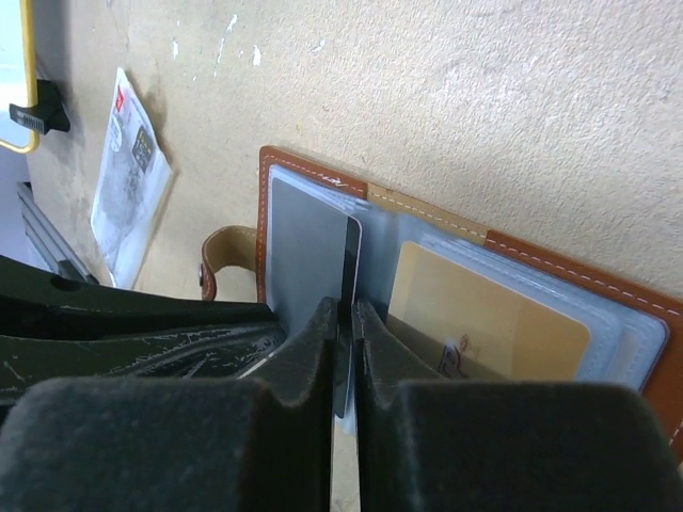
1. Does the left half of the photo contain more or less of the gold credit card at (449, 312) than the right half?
less
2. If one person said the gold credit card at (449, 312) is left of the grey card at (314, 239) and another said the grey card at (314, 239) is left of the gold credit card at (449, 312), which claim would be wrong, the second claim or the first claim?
the first claim
